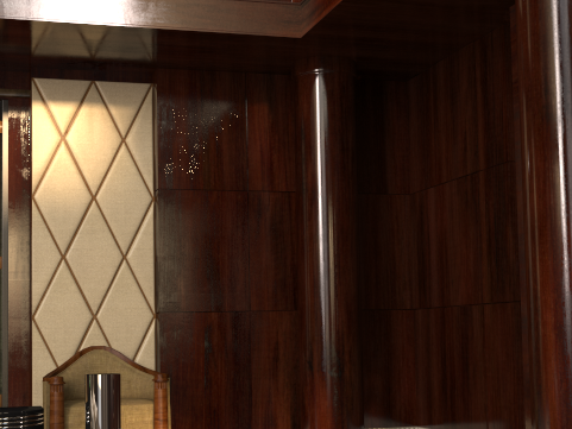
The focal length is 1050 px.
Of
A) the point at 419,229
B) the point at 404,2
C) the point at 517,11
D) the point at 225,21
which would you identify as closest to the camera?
the point at 517,11

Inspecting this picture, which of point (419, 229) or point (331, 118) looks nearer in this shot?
point (331, 118)

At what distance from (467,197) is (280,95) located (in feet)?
3.75

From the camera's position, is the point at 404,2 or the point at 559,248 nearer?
the point at 559,248

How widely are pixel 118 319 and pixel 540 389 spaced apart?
2.68 meters

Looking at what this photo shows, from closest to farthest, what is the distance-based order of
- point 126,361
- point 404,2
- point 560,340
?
point 560,340, point 404,2, point 126,361

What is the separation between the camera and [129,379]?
4954 mm

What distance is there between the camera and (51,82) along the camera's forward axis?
5.21m

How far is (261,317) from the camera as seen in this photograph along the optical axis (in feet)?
17.3

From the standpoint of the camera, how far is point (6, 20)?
176 inches

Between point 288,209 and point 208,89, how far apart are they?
2.39ft

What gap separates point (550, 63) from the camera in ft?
9.92

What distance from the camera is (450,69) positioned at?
516cm

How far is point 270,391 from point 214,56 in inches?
65.9

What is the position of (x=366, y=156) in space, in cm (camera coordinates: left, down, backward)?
(-42, -30, -555)

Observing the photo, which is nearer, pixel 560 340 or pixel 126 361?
pixel 560 340

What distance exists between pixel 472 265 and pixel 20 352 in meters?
2.22

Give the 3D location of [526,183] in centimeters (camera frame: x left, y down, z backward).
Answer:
(-70, -9, -308)

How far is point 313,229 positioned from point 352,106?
646 millimetres

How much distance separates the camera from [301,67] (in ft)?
17.0

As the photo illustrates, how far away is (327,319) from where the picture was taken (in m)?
4.99

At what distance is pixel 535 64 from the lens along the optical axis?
3056 millimetres

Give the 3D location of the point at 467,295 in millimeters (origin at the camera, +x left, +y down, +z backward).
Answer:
(-852, 379, -4940)
